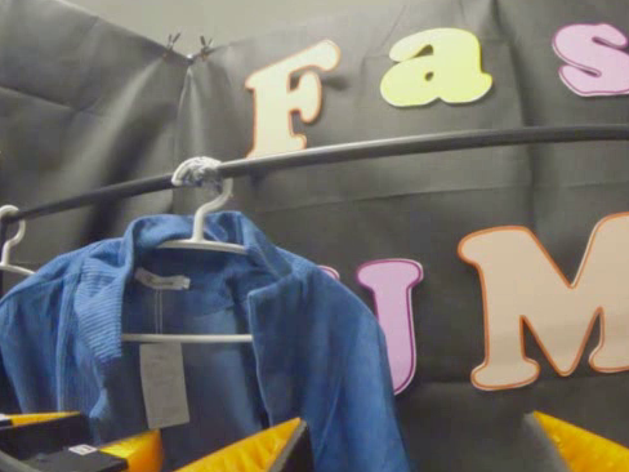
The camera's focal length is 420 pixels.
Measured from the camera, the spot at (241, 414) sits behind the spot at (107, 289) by 0.082 m.
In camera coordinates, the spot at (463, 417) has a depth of 0.602 m.
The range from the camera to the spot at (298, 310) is 0.381 m.
